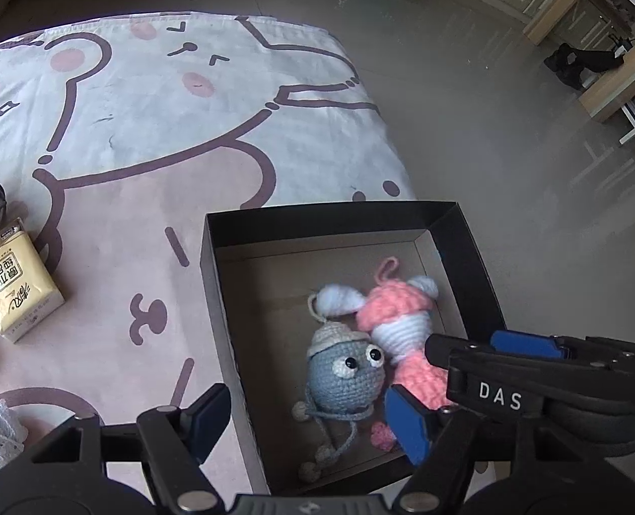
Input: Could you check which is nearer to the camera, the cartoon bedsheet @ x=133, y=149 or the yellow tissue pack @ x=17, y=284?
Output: the yellow tissue pack
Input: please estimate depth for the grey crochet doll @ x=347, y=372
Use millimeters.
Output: 215 millimeters
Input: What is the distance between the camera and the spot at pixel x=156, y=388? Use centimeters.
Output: 22.5 centimeters
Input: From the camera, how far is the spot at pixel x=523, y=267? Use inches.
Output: 26.0 inches
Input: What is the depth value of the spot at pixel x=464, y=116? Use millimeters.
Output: 830 millimeters
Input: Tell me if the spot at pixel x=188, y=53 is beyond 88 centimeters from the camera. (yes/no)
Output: no
